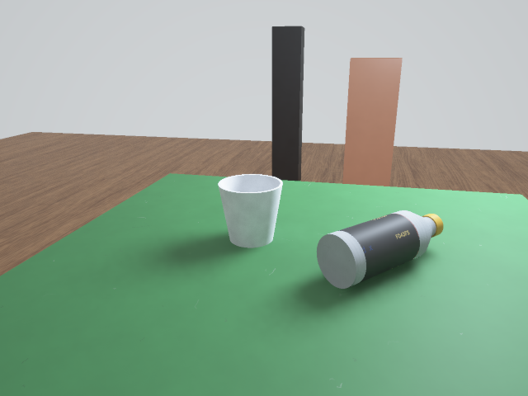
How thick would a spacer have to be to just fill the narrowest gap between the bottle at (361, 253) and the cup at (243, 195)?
92 mm
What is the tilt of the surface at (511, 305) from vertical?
90 degrees
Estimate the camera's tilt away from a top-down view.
71 degrees
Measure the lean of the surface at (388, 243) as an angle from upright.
32 degrees
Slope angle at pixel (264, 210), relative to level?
81 degrees
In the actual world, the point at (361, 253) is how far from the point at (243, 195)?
165 mm
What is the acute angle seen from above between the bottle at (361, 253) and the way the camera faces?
55 degrees
